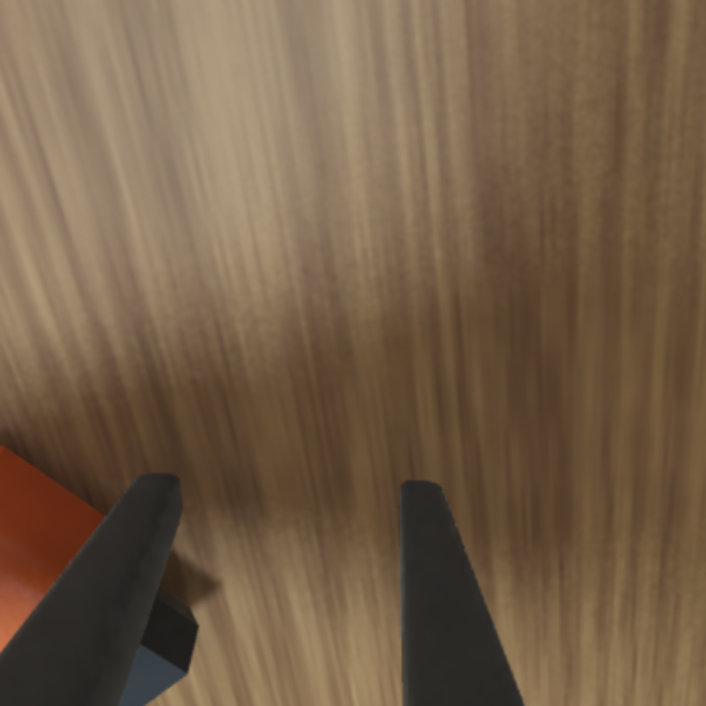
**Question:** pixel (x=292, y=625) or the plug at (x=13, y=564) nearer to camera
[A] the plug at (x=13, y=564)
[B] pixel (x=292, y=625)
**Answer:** A

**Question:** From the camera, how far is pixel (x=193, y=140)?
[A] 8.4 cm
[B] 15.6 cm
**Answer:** A

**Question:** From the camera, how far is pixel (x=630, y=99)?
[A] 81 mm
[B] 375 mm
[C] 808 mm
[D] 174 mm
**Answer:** A

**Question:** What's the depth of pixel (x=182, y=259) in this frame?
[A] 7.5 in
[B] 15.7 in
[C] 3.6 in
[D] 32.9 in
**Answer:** C

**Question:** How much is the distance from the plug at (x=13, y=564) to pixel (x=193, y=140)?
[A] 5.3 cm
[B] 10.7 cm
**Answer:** A

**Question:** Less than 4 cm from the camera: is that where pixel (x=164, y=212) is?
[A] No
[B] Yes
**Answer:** A

